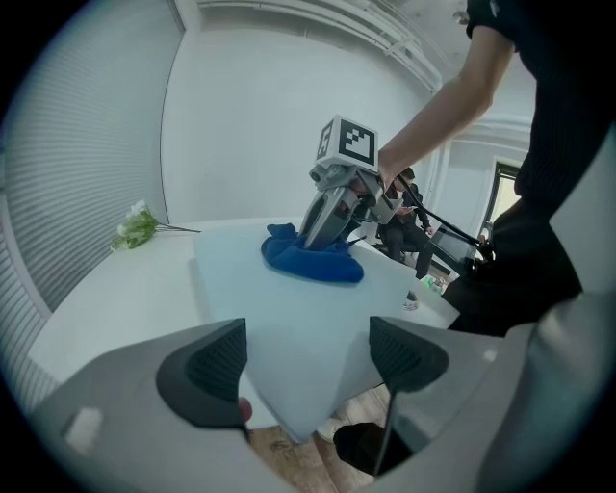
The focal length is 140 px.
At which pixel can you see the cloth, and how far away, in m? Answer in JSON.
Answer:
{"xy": [313, 263], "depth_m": 0.164}

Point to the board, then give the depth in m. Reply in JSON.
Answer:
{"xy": [280, 319], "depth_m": 0.106}

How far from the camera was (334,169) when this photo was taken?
16.8 cm

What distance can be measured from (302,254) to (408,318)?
17.1cm

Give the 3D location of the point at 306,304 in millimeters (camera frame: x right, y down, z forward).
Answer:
(-1, 56, 135)

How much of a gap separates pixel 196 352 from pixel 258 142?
1.24 metres

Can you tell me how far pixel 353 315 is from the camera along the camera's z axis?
11.0 cm

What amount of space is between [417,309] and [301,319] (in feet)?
0.62

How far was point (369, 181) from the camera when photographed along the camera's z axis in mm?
156

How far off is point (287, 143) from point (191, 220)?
3.174 ft

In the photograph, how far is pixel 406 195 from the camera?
5.091ft

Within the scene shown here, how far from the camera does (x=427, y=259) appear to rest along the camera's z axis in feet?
4.68

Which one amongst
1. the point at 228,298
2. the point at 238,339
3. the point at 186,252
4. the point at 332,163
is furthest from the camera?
the point at 186,252

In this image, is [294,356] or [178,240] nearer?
[294,356]

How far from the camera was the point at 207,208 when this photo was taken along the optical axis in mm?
970

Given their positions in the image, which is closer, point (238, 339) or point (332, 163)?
point (238, 339)

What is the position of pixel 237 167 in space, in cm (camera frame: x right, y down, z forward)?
(-52.0, -59.6, 93.6)

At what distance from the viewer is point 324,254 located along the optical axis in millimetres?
163

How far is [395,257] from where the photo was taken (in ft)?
5.11
